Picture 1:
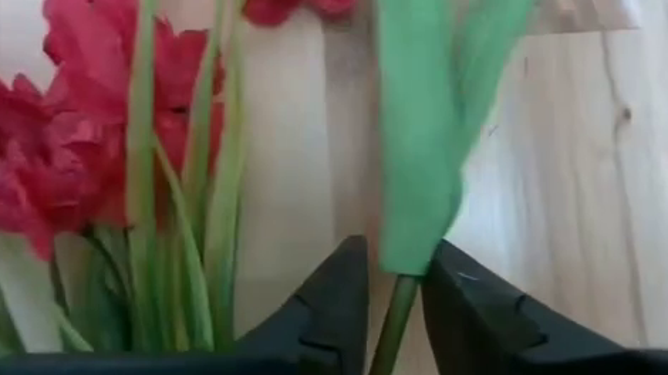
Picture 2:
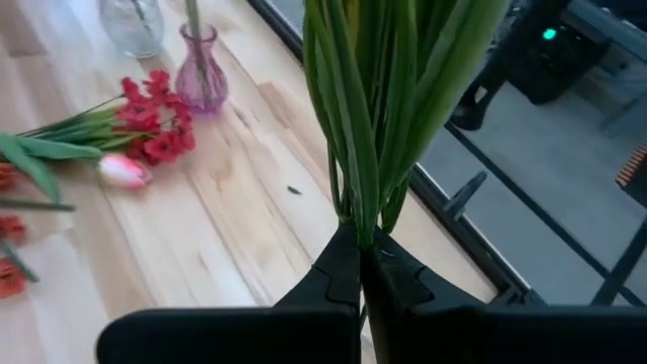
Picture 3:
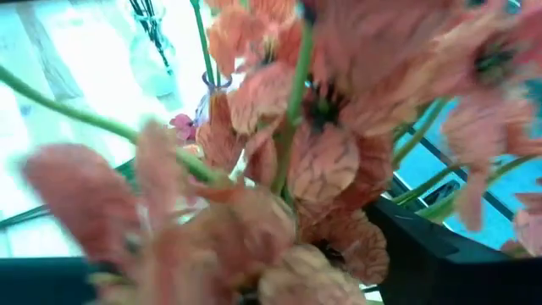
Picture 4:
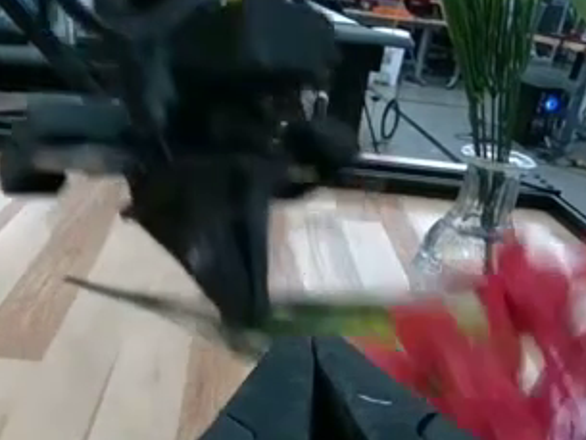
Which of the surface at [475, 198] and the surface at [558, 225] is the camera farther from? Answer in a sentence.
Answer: Of the surface at [475, 198] and the surface at [558, 225], the one sitting further away is the surface at [558, 225].
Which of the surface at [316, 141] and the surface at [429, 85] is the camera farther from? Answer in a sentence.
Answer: Of the surface at [316, 141] and the surface at [429, 85], the more distant from the viewpoint is the surface at [429, 85].
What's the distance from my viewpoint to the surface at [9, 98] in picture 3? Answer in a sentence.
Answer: Along the camera's viewing axis, the surface at [9, 98] in picture 3 is 40.4cm out.
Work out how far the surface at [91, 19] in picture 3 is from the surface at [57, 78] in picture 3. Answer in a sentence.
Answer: The distance from the surface at [91, 19] in picture 3 to the surface at [57, 78] in picture 3 is 18.4cm.
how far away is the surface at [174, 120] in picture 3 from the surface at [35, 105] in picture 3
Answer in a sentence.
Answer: Taking depth into account, the surface at [35, 105] in picture 3 and the surface at [174, 120] in picture 3 are 22.0cm apart.
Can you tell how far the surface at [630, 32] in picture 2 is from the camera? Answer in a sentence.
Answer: Looking through the camera, the surface at [630, 32] in picture 2 is about 220.5cm away.
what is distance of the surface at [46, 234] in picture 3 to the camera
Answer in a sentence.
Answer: The distance from the camera to the surface at [46, 234] in picture 3 is 30.8cm.
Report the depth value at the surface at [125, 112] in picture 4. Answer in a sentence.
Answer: The camera is separated from the surface at [125, 112] in picture 4 by 26.3cm.
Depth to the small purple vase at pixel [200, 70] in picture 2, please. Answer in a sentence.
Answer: The camera depth at the small purple vase at pixel [200, 70] in picture 2 is 37.8cm.
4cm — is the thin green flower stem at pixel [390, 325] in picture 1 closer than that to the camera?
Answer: Nope
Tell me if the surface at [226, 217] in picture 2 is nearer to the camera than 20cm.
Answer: Nope
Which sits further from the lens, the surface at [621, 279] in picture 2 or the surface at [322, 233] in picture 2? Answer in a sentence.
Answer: Of the surface at [322, 233] in picture 2 and the surface at [621, 279] in picture 2, the one farther from the camera is the surface at [621, 279] in picture 2.
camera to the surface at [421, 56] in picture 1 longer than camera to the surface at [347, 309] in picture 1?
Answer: Yep
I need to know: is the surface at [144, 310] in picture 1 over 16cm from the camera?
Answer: Nope
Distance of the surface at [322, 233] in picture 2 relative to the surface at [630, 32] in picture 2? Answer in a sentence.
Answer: The segment joining the surface at [630, 32] in picture 2 and the surface at [322, 233] in picture 2 has a length of 295.2cm.
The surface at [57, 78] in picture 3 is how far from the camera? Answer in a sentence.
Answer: The range from the camera to the surface at [57, 78] in picture 3 is 44.5cm.
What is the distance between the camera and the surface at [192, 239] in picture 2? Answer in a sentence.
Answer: The camera sees the surface at [192, 239] in picture 2 at a depth of 33.5cm.
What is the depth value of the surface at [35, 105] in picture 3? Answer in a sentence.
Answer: Along the camera's viewing axis, the surface at [35, 105] in picture 3 is 40.7cm out.
